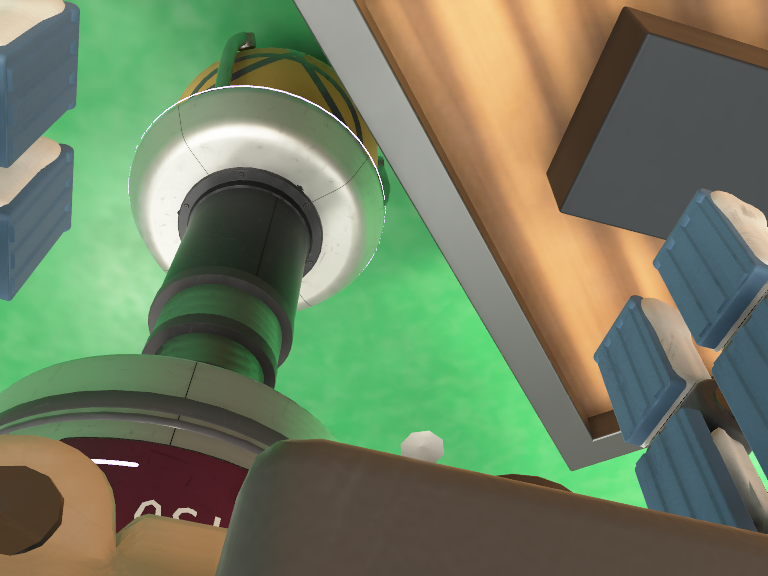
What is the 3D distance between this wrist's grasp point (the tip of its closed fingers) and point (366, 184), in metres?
0.842

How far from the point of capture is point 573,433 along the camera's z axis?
57.6cm

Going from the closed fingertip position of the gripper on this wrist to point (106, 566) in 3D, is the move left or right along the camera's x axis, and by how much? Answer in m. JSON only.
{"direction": "left", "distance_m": 0.018}

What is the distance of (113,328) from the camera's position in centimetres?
162.2

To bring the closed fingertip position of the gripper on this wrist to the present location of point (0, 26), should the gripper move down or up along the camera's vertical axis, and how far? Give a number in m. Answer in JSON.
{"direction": "up", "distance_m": 0.022}

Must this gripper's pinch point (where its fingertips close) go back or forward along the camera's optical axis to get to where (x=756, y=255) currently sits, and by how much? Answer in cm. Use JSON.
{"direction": "back", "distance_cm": 2.3}

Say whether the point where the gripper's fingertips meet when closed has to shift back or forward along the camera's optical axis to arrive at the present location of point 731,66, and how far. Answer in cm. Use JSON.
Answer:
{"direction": "forward", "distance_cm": 22.5}

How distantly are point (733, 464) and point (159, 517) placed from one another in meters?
0.103

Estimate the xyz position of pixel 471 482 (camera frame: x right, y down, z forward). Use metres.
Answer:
(0.004, 0.009, 0.035)

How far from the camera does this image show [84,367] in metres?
0.530

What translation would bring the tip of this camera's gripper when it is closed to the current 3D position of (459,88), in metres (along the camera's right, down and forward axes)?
(0.047, -0.103, 0.286)

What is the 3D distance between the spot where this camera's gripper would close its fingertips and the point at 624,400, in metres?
0.066

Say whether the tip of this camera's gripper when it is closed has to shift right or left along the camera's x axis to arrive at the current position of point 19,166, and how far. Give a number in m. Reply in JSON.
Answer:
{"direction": "left", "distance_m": 0.064}

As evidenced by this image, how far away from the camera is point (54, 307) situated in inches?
62.54

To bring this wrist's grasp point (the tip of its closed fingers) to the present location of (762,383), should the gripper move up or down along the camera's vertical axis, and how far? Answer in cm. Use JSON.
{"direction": "down", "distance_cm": 3.2}

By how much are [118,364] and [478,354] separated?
1202 millimetres

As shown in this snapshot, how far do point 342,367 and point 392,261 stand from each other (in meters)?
0.322

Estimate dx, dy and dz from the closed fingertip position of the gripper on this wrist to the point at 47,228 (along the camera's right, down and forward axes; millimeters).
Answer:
(-63, 5, -9)

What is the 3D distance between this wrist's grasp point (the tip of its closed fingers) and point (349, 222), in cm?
84.1

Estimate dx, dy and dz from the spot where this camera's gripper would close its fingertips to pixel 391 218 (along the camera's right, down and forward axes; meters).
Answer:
(0.017, -0.122, 1.293)
